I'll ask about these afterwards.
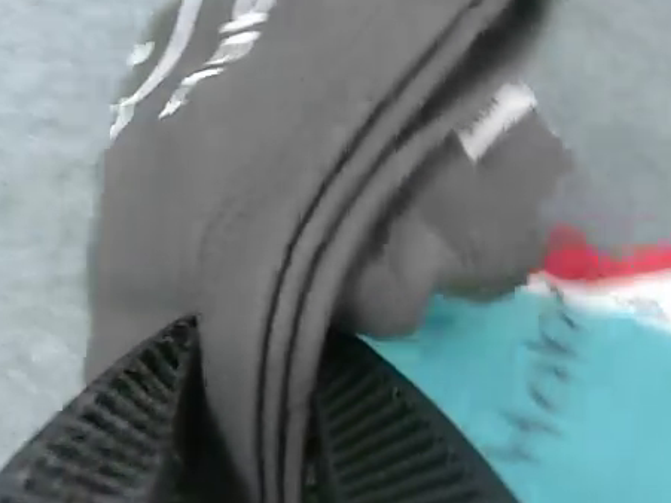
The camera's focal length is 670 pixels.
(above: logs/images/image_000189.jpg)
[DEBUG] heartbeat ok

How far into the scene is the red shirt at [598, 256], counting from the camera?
roughly 25.0 centimetres
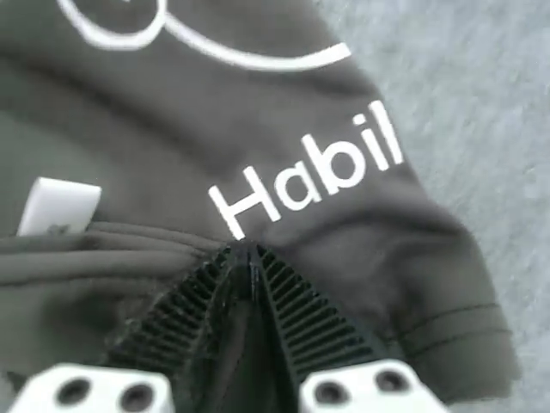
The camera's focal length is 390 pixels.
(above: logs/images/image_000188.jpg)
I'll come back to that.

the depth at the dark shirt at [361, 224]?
roughly 13.6 centimetres
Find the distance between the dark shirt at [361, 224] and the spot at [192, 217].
roughly 5.8 centimetres
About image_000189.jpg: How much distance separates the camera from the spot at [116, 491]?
roughly 8.6 centimetres
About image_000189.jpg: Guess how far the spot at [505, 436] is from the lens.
roughly 19.9 centimetres
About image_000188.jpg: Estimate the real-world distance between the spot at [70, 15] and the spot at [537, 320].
roughly 19.6 centimetres
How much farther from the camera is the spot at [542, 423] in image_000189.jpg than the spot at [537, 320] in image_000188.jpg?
4.6 centimetres
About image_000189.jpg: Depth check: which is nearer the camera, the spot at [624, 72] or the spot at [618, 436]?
the spot at [618, 436]
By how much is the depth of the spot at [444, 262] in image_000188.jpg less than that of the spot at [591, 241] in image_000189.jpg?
14.4 centimetres
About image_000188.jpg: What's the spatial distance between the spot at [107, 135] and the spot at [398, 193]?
roughly 9.6 centimetres
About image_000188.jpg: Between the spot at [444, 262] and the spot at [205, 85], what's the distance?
roughly 9.7 centimetres
